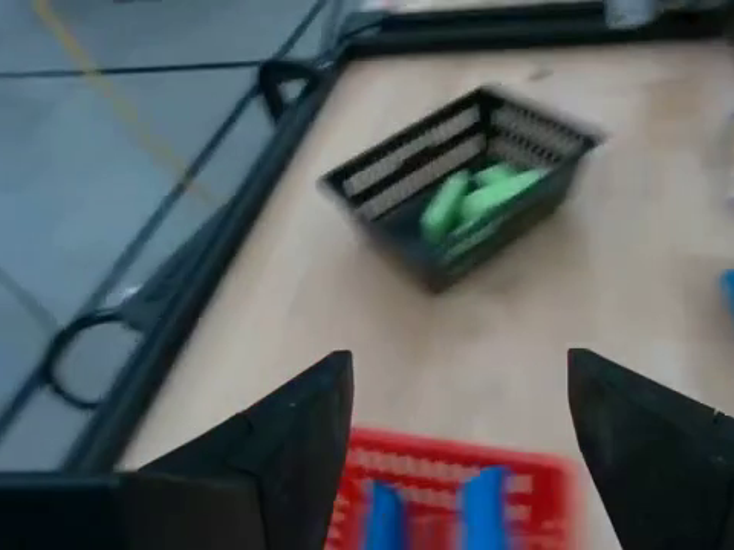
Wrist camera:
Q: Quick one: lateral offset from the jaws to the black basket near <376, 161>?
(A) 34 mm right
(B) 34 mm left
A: B
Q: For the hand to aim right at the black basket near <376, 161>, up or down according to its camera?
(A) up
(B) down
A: A
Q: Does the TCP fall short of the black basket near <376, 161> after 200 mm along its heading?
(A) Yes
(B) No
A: A
